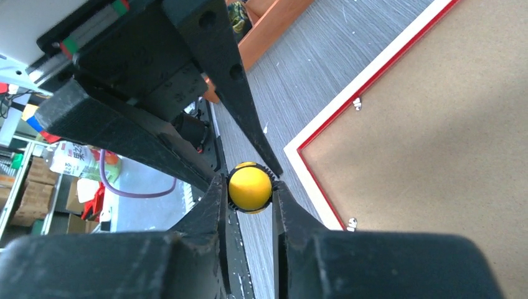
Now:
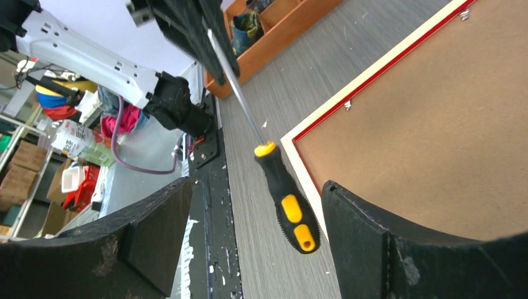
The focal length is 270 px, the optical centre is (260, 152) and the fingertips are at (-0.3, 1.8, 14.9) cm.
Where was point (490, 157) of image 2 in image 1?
out of view
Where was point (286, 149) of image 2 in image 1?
[291, 160]
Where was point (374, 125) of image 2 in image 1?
[392, 127]
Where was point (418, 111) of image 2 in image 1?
[445, 107]
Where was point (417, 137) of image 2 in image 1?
[448, 140]
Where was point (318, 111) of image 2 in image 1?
[324, 113]
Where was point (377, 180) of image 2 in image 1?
[402, 195]
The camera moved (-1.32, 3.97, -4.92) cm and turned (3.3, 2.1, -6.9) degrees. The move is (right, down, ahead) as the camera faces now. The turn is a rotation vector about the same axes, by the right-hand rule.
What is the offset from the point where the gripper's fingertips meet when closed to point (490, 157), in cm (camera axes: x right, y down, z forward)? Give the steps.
In image 1: out of view, so can't triangulate
Estimated depth ≈ 24.4 cm
Right of the camera ≈ 21.0 cm
Down from the camera ≈ 0.4 cm
Offset = (right, down, depth) - fingertips = (21.0, 0.4, 24.4) - (-0.3, 1.8, 14.9) = (21.3, -1.4, 9.5) cm
Is that point where the fingertips would close? no
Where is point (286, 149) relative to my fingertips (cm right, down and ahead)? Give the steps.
In image 1: (291, 160)
Lens distortion: small
Without the rotation = (291, 160) rotated by (-3.3, -2.1, 6.9) degrees = (279, 179)
Shift in y = 179 - 149 = 30 px
Pixels from centre = 179 - 152 = 27 px
Depth = (focal length * move down - pixels from centre * move ahead) / shift = (270 * 3.97 - 27 * (-4.92)) / 30 = (1071.9 - (-132.84)) / 30 = 1204.74 / 30 = 40.2 cm
Right of the camera = (x - centre x) * depth / focal length = (286 - 260) * 40.2 / 270 = 3.9 cm
Down from the camera = (y - centre y) * depth / focal length = (149 - 152) * 40.2 / 270 = -0.4 cm
Offset = (right, down, depth) - fingertips = (3.9, -0.4, 40.2) - (-0.3, 1.8, 14.9) = (4.2, -2.2, 25.3) cm
Is that point where the fingertips would close? no
